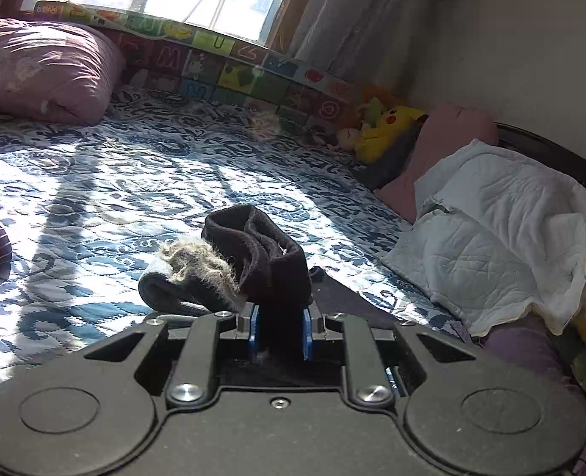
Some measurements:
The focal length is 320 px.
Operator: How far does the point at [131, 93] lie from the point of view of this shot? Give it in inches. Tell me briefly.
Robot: 45.7 in.
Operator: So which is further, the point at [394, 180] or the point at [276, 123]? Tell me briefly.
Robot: The point at [276, 123] is further.
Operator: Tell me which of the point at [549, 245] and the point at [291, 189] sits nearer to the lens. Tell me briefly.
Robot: the point at [549, 245]
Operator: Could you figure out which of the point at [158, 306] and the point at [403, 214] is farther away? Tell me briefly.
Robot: The point at [403, 214] is farther.
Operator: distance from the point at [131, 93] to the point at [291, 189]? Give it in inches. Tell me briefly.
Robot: Estimated: 34.9 in.
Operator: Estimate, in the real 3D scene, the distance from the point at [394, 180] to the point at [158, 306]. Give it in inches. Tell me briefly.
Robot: Straight line: 47.3 in.
